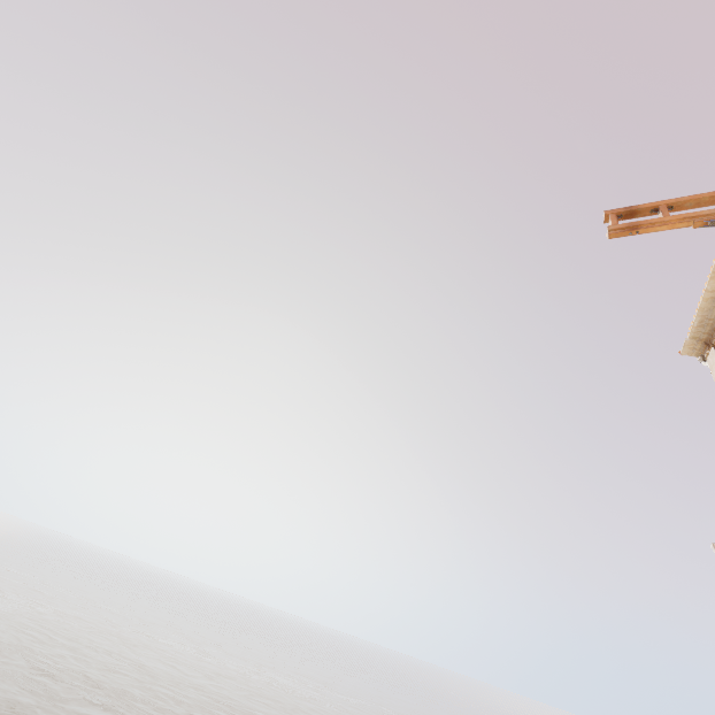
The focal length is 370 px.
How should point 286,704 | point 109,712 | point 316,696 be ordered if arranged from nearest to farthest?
point 109,712 < point 286,704 < point 316,696

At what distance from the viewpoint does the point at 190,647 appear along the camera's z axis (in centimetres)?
7467

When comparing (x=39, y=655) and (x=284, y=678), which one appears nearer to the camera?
(x=39, y=655)

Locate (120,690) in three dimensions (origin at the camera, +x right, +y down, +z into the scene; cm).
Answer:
(-2531, 3547, 3904)

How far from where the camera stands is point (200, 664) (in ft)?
207

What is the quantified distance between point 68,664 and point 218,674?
2867 centimetres

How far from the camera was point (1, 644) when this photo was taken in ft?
132

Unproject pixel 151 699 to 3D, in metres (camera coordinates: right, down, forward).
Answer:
(-22.28, 36.91, 39.55)

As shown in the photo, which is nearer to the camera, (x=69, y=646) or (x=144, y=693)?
(x=144, y=693)

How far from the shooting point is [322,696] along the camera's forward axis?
72.9 metres

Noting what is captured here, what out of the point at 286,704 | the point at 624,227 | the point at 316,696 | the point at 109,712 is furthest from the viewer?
the point at 316,696

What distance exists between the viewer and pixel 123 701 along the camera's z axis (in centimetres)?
3639

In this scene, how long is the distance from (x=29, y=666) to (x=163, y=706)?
14.0 meters

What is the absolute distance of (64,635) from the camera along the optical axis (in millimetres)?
52385

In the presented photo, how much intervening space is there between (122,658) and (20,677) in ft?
70.3

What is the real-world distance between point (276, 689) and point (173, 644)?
76.3 ft

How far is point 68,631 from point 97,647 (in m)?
7.22

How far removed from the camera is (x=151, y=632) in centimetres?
7596

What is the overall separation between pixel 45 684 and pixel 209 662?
138 ft

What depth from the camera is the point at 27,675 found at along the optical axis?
3466 centimetres

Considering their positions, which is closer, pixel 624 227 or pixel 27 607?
pixel 624 227

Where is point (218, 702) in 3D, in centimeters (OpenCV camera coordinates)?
(-1751, 4365, 4632)

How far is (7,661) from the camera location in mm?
36246
